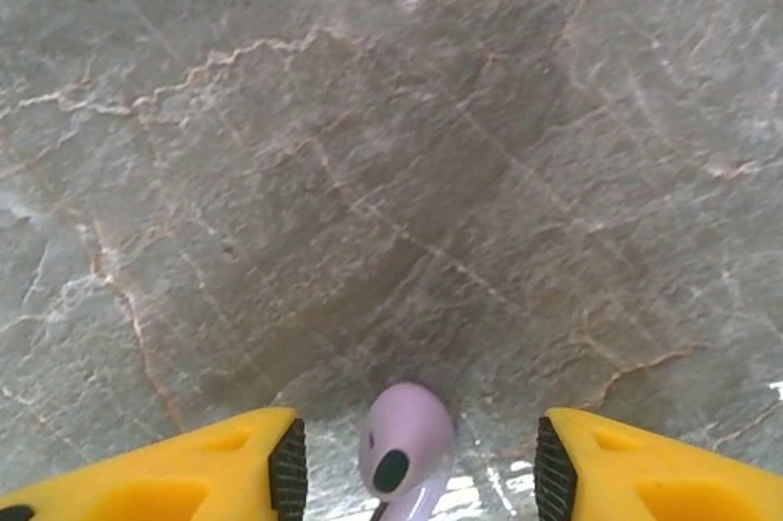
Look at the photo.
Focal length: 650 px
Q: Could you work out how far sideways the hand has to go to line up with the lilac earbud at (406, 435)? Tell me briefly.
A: It's 0.2 cm left.
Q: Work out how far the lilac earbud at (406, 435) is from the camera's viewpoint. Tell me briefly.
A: Somewhere near 9.1 cm.
